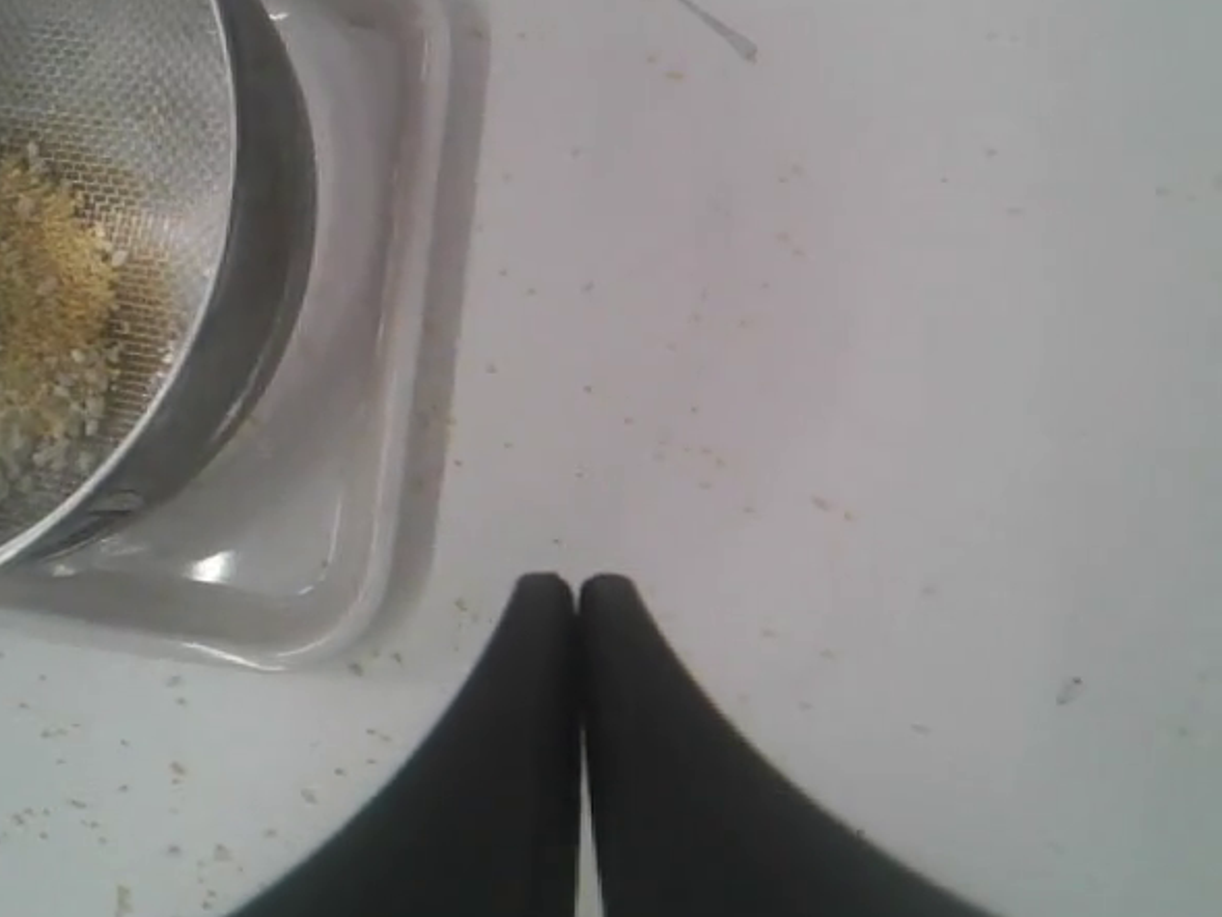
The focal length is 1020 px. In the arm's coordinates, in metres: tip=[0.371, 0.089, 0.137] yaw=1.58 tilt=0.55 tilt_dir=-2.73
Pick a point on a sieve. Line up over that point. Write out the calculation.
Sieve: pixel (131, 69)
Where the gripper would land: (665, 618)
Gap right in the picture ≈ -0.148 m
Gap up in the picture ≈ 0.146 m
Picture right, in the arm's axes = (cos(yaw), sin(yaw)) = (cos(1.58), sin(1.58)) = (-0.009, 1.000)
Picture up, in the arm's axes = (-sin(yaw), cos(yaw)) = (-1.000, -0.009)
Move = gap right · picture right + gap up · picture up = -0.148 · (-0.009, 1.000) + 0.146 · (-1.000, -0.009) = (-0.145, -0.149) m
New position = tip + move = (0.371, 0.089) + (-0.145, -0.149) = (0.226, -0.060) m
Length of the move = √((-0.145)² + (-0.149)²) = 0.208 m
Lined up to begin with (within 0.02 m)? 0.208 ≥ 0.02, so no
